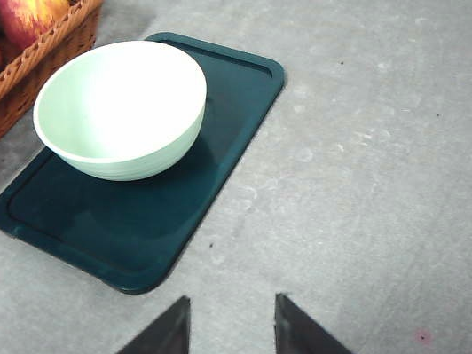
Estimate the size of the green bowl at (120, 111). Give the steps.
Physical size ≈ 12.7 cm
Edge pixels: (34, 110), (203, 110)
Size in pixels = 203 - 34 = 169 px
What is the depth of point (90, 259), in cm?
30.1
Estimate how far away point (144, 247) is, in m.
0.31
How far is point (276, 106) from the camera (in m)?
0.38
